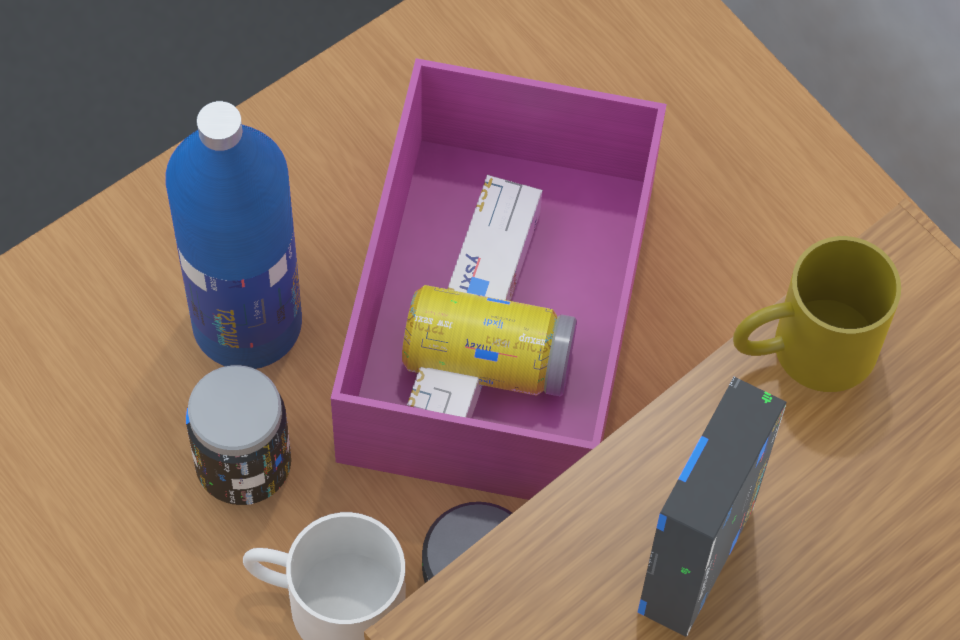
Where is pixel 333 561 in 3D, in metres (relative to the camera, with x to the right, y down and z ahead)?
(-0.111, 0.184, 1.930)

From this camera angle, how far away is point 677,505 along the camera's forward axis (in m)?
1.468

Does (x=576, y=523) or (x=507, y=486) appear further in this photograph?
(x=507, y=486)

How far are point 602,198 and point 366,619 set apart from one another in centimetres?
44.0

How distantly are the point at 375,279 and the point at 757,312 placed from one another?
0.416 metres

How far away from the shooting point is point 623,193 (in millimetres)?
2078

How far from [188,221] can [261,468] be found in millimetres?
208

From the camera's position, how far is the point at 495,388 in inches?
78.64

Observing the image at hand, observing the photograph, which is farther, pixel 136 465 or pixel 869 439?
pixel 136 465

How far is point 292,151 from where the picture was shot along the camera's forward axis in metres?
2.092

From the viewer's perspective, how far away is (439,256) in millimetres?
2048

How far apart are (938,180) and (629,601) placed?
86.4cm

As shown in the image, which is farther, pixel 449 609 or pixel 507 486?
pixel 507 486

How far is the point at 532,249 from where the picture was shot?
205.3 centimetres

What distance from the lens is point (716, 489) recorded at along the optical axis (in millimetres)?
1473

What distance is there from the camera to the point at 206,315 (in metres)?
1.933

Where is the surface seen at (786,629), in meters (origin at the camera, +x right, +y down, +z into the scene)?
(0.195, 0.197, 1.617)
